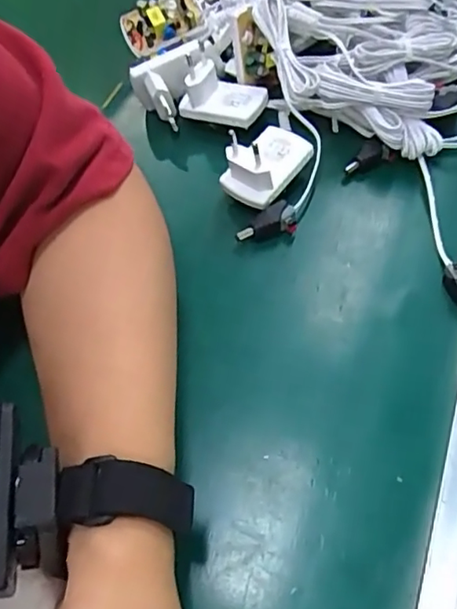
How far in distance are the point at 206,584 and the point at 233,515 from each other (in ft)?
0.11

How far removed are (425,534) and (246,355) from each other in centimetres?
13.0

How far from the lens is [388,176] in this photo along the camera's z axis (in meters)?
0.39

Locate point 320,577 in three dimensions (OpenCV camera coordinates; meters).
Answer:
(0.043, 0.125, 0.257)

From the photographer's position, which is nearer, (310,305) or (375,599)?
(375,599)

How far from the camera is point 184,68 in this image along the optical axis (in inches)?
16.00

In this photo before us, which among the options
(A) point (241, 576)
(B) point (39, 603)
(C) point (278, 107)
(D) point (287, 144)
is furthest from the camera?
(C) point (278, 107)

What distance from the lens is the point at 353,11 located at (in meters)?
0.40

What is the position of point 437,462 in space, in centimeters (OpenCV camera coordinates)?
(10.4, 7.9, 27.6)

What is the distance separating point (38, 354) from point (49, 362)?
12mm

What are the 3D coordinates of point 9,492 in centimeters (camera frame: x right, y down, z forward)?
(-8.1, 7.0, 21.4)

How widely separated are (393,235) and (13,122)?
9.09 inches

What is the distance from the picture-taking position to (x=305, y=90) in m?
0.38

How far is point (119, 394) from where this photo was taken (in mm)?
267

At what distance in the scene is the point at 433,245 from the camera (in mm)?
348

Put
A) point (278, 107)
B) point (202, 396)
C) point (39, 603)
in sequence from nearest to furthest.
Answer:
point (39, 603)
point (202, 396)
point (278, 107)

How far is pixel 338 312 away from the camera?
1.086 feet

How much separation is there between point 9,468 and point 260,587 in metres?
0.12

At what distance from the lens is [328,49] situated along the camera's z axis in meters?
0.42

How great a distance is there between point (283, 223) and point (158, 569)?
8.52 inches

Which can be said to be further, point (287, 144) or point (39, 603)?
point (287, 144)

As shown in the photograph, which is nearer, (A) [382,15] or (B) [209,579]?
(B) [209,579]

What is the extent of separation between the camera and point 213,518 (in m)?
0.27
